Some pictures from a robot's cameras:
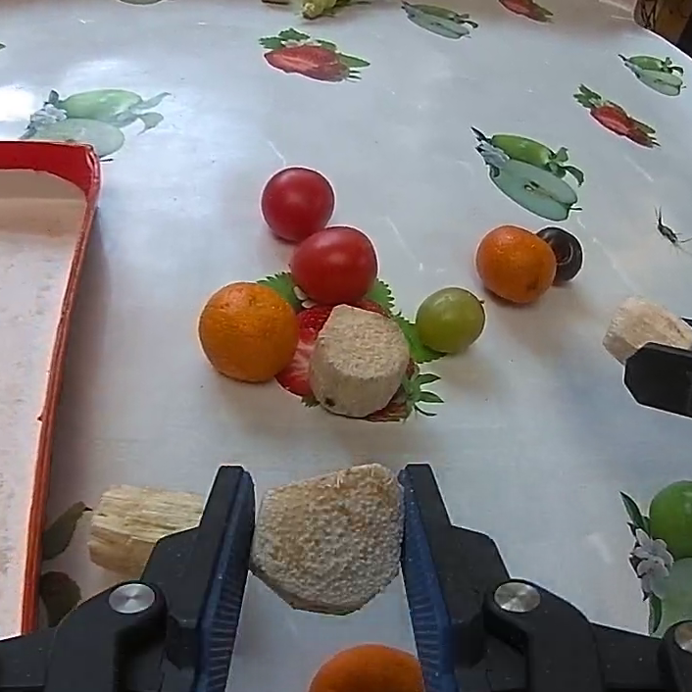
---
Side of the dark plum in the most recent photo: right.
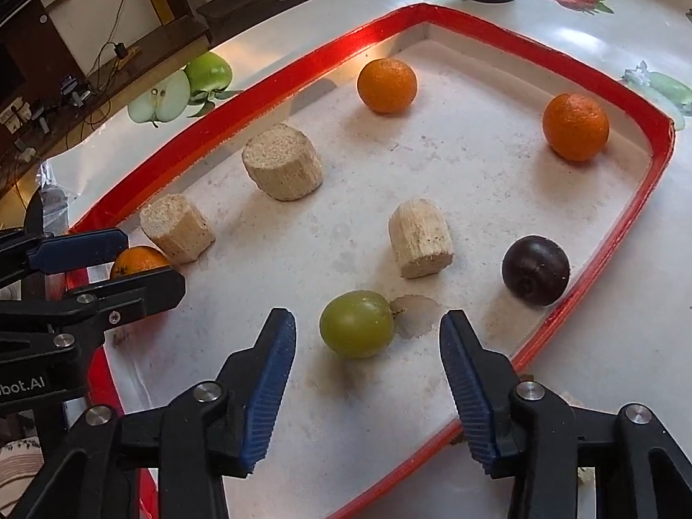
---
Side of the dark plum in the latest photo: right.
